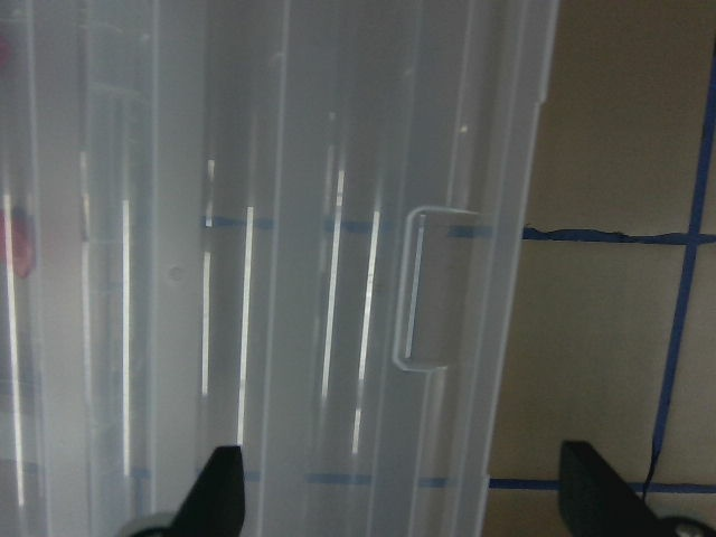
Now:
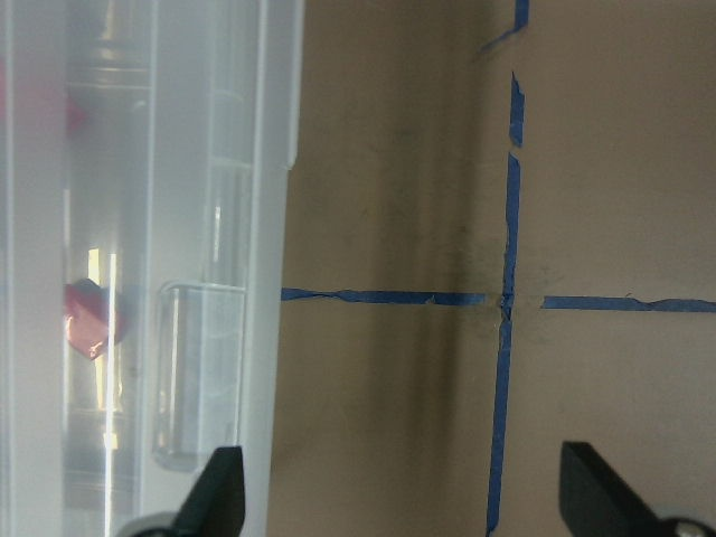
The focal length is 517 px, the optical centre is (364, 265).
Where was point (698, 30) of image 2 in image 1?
out of view
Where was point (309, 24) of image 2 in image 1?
out of view
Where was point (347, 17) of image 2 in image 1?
out of view
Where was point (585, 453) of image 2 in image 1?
on the gripper
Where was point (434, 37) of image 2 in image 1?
out of view
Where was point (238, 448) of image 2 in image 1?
on the gripper
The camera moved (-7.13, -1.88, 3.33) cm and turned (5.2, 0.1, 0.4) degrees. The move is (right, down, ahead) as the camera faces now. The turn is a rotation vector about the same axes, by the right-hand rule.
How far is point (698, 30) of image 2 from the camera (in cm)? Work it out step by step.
Same point in image 1: out of view, so can't triangulate
Estimated depth ~ 38.9 cm
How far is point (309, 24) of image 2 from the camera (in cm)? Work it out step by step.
Same point in image 1: out of view, so can't triangulate
Estimated depth ~ 38.9 cm
